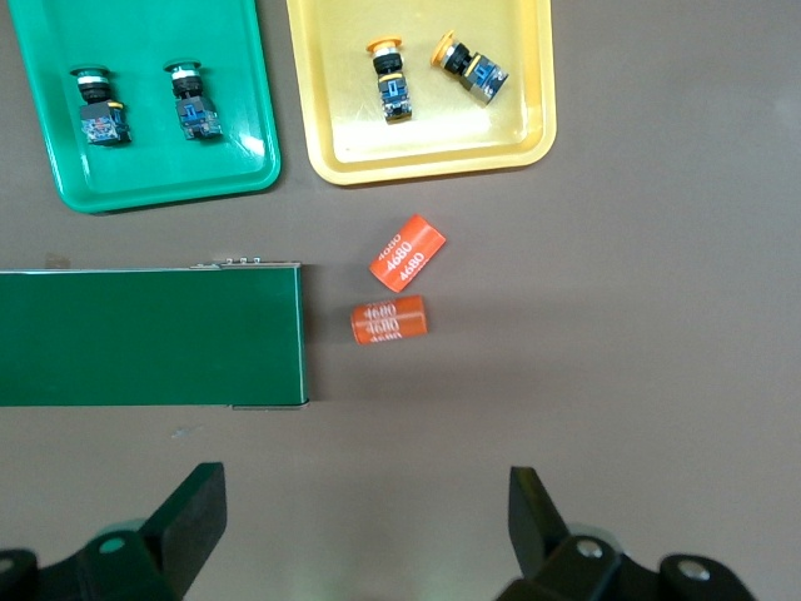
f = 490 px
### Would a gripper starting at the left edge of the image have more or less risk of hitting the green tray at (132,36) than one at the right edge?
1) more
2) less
1

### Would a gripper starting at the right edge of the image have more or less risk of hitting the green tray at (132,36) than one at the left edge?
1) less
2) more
1

